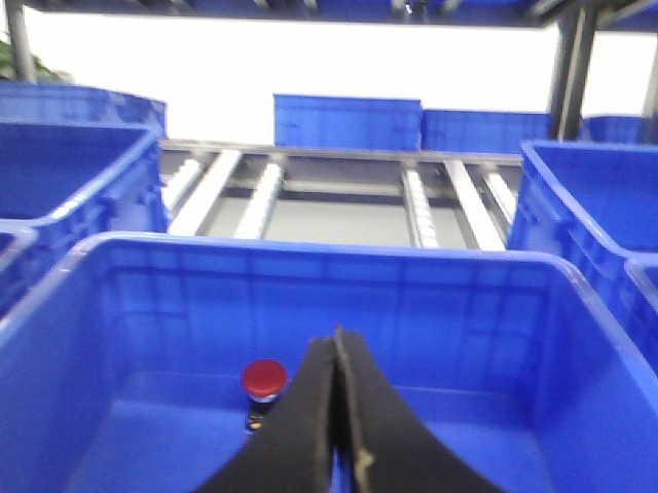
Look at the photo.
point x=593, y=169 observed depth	26.5 inches
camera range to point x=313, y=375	3.7 inches
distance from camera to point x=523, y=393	18.6 inches
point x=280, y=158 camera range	40.0 inches
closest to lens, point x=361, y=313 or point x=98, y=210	point x=361, y=313
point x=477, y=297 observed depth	17.4 inches
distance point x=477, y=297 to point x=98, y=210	15.8 inches
